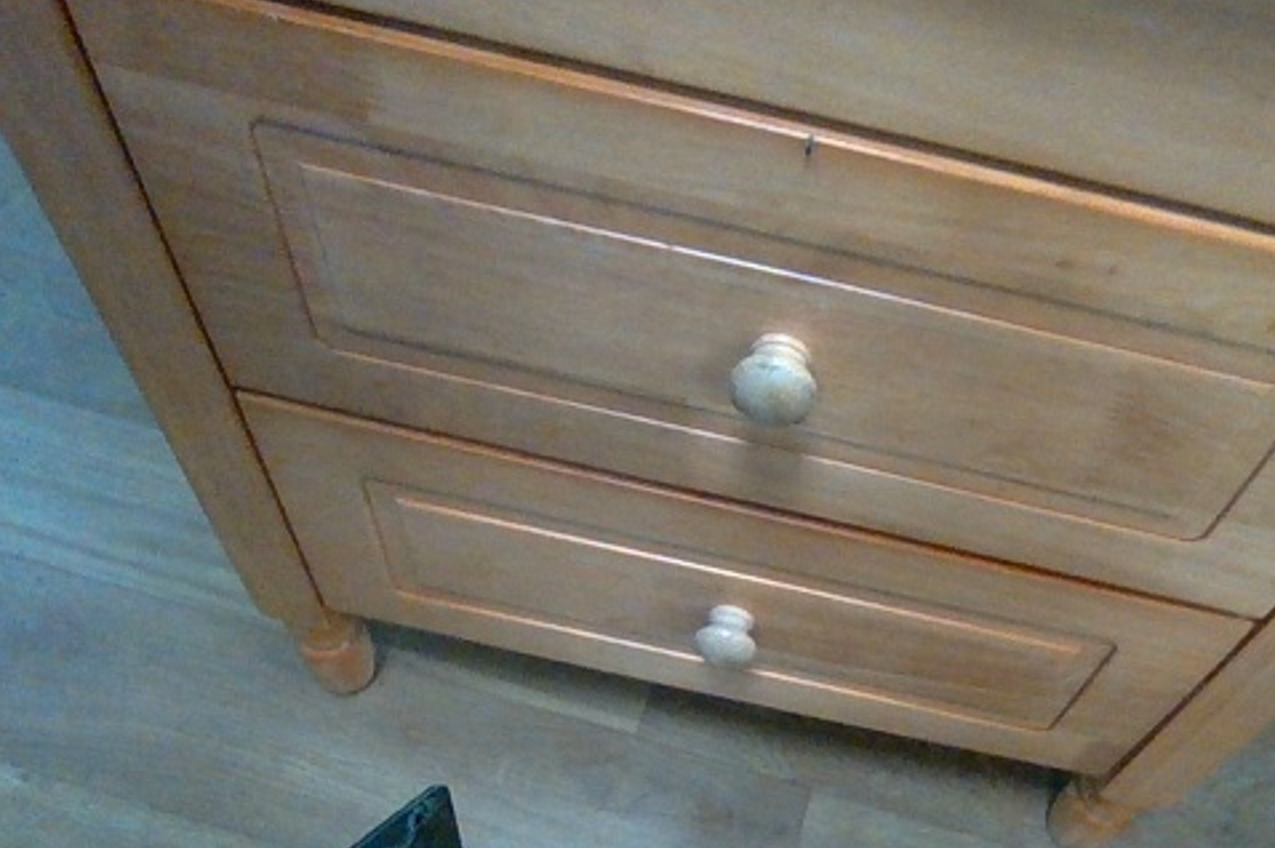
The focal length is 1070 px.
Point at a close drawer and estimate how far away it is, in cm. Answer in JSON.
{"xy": [508, 550], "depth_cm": 42.3}
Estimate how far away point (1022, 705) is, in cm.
45.5
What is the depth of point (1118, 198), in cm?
25.1
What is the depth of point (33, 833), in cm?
52.6
